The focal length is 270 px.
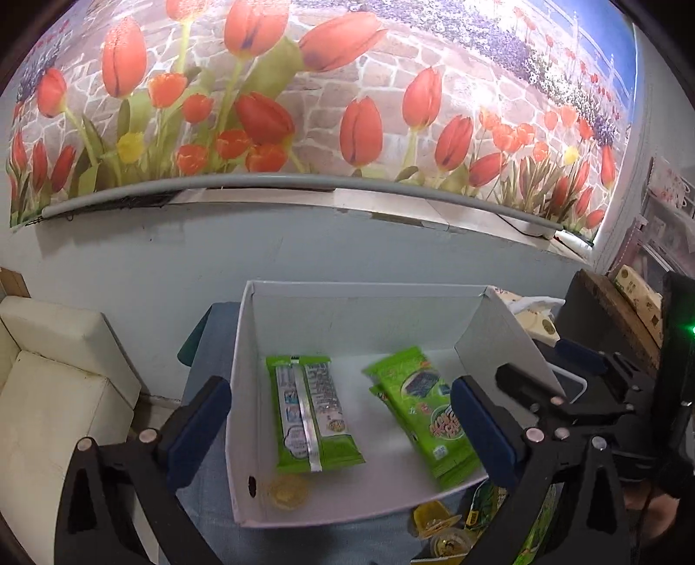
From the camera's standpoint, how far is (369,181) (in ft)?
1.171

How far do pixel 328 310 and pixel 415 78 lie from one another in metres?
0.330

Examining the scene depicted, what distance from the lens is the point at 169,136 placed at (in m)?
0.253

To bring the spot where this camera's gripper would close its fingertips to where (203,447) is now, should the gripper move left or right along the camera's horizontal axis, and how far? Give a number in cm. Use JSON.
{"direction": "left", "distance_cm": 5.1}

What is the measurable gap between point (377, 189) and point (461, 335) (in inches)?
9.61

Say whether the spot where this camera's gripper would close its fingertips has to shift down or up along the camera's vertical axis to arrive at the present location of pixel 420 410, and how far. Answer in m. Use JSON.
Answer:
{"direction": "down", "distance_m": 0.082}

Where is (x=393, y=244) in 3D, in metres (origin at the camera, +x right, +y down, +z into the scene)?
(0.086, -0.096, 0.442)

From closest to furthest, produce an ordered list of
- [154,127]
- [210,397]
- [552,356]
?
[210,397]
[154,127]
[552,356]

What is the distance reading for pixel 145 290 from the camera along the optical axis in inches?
17.50

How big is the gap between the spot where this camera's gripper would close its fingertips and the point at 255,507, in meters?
0.145

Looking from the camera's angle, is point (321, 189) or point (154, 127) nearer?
point (154, 127)

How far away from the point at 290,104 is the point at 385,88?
0.126 m

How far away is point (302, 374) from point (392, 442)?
12.4 centimetres

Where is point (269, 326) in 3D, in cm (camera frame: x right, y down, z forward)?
(-8.0, 2.8, 28.3)

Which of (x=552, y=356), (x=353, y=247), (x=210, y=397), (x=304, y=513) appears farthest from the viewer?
(x=353, y=247)

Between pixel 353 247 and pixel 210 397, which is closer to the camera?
pixel 210 397

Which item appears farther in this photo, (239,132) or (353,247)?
(353,247)

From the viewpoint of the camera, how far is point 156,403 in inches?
29.03

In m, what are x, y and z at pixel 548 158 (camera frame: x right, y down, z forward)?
(0.403, -0.278, 0.352)

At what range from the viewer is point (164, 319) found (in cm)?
49.7

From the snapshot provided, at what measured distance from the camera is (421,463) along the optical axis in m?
0.238

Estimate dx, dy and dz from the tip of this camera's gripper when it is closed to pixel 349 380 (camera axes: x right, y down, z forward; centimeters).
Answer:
(0.8, 6.2, 18.2)

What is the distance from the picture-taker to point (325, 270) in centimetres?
46.2

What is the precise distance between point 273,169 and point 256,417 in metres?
0.306

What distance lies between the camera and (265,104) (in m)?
0.261

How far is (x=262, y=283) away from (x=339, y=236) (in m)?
0.211

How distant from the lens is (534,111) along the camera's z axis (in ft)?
0.928
